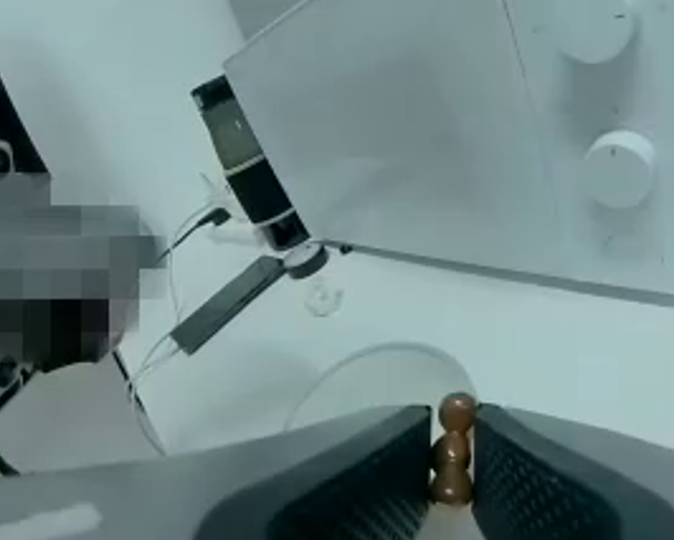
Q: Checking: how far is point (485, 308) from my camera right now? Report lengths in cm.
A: Roughly 28.4 cm.
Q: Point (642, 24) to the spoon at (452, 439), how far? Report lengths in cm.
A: 18.2 cm or so.
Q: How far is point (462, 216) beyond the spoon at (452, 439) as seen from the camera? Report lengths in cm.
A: My estimate is 17.5 cm.
